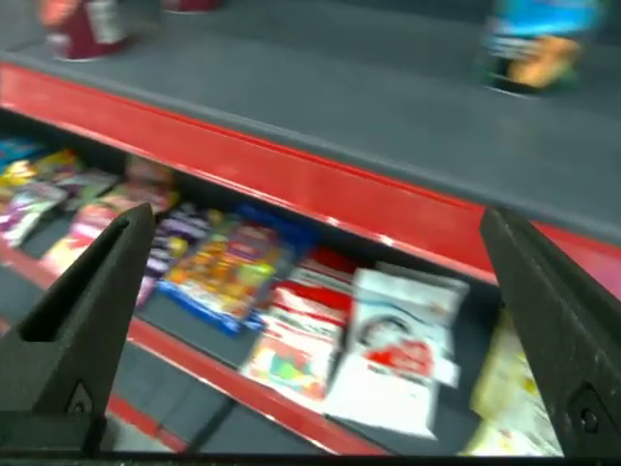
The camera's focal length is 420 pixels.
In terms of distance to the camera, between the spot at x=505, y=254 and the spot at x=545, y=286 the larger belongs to the spot at x=505, y=254.
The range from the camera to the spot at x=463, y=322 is 68 cm.
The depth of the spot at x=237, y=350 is 64 cm.
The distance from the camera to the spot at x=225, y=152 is 31 cm.
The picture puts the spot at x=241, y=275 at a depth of 69 cm.
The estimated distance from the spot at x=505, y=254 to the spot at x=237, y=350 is 57 cm.
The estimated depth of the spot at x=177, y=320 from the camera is 67 cm.
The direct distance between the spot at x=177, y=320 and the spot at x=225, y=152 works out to 44 cm.
